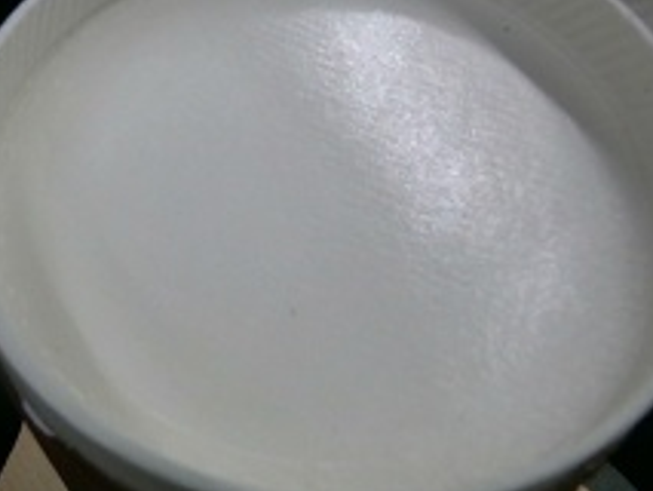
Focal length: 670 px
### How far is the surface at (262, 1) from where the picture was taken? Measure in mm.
102 mm.

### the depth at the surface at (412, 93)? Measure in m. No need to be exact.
0.10 m.

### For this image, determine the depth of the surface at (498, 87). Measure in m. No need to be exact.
0.10 m.

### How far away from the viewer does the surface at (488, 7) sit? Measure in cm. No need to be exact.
11 cm.

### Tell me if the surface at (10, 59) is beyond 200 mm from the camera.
No.

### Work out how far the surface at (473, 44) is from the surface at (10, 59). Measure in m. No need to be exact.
0.07 m.

